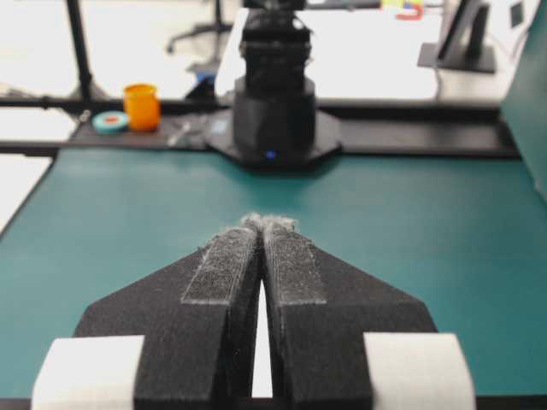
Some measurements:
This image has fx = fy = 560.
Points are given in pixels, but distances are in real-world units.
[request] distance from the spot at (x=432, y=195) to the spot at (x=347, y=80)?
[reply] 437 millimeters
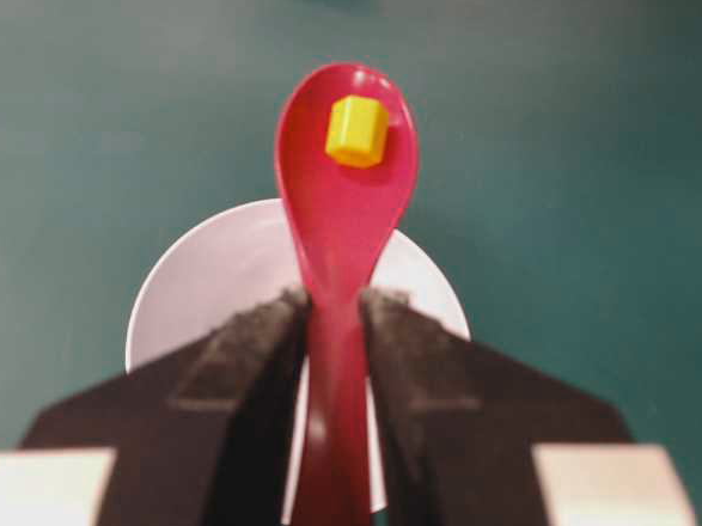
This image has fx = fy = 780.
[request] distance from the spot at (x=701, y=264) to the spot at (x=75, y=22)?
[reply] 409 millimeters
